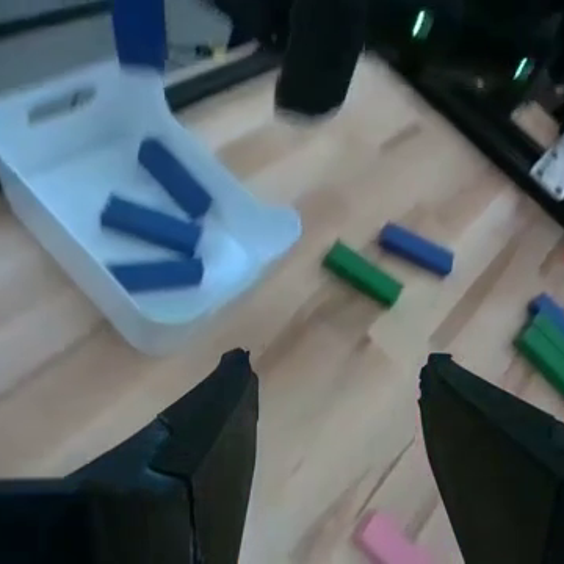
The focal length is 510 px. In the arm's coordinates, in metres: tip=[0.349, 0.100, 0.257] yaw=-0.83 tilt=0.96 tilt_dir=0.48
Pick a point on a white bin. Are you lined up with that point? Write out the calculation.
White bin: pixel (65, 127)
Spot straight below the gripper: (164, 526)
Offset right in the picture ~ -0.119 m
Offset up in the picture ~ 0.263 m
Picture right, in the arm's axes = (cos(yaw), sin(yaw)) = (cos(-0.83), sin(-0.83)) = (0.675, -0.738)
Picture up, in the arm's axes = (-sin(yaw), cos(yaw)) = (0.738, 0.675)
Move = offset right * picture right + offset up * picture up = -0.119 * (0.675, -0.738) + 0.263 * (0.738, 0.675) = (0.114, 0.265) m
Target = tip + move = (0.349, 0.100) + (0.114, 0.265) = (0.463, 0.365) m
Length of the move = sqrt(0.114**2 + 0.265**2) = 0.288 m
Lined up (within 0.02 m)? 0.288 >= 0.02, so no
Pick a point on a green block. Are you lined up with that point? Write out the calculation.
Green block: pixel (368, 279)
Spot straight below the gripper: (164, 526)
Offset right in the picture ~ 0.147 m
Offset up in the picture ~ 0.204 m
Picture right, in the arm's axes = (cos(yaw), sin(yaw)) = (cos(-0.83), sin(-0.83)) = (0.675, -0.738)
Picture up, in the arm's axes = (-sin(yaw), cos(yaw)) = (0.738, 0.675)
Move = offset right * picture right + offset up * picture up = 0.147 * (0.675, -0.738) + 0.204 * (0.738, 0.675) = (0.250, 0.029) m
Target = tip + move = (0.349, 0.100) + (0.250, 0.029) = (0.599, 0.129) m
Length of the move = sqrt(0.250**2 + 0.029**2) = 0.252 m
Lined up (within 0.02 m)? 0.252 >= 0.02, so no
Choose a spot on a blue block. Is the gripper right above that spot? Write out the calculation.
Blue block: pixel (417, 249)
Spot straight below the gripper: (164, 526)
Offset right in the picture ~ 0.202 m
Offset up in the picture ~ 0.249 m
Picture right, in the arm's axes = (cos(yaw), sin(yaw)) = (cos(-0.83), sin(-0.83)) = (0.675, -0.738)
Picture up, in the arm's axes = (-sin(yaw), cos(yaw)) = (0.738, 0.675)
Move = offset right * picture right + offset up * picture up = 0.202 * (0.675, -0.738) + 0.249 * (0.738, 0.675) = (0.320, 0.019) m
Target = tip + move = (0.349, 0.100) + (0.320, 0.019) = (0.669, 0.119) m
Length of the move = sqrt(0.320**2 + 0.019**2) = 0.321 m
Lined up (within 0.02 m)? 0.321 >= 0.02, so no
